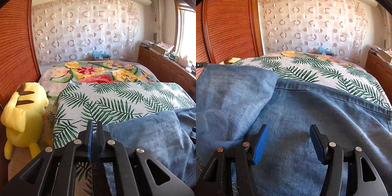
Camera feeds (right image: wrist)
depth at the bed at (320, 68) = 12.3 inches.
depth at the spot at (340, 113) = 6.0 inches.
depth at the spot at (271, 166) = 3.8 inches.
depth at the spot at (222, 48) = 23.9 inches.
